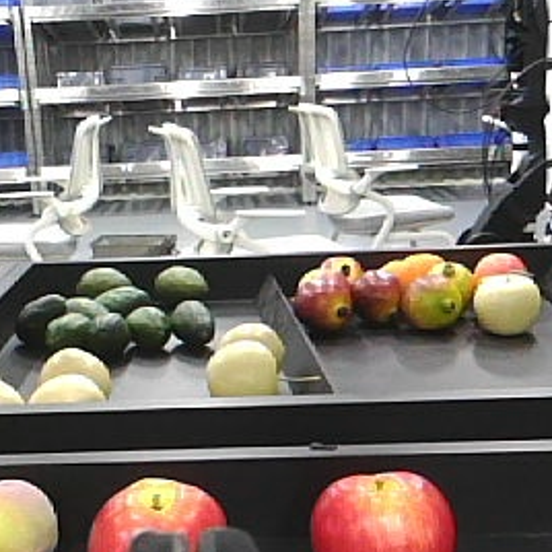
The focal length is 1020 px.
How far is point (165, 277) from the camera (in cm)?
153.3
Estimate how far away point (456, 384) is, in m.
1.17
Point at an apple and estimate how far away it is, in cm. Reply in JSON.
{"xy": [384, 528], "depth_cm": 67.4}
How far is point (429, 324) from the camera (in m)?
1.36
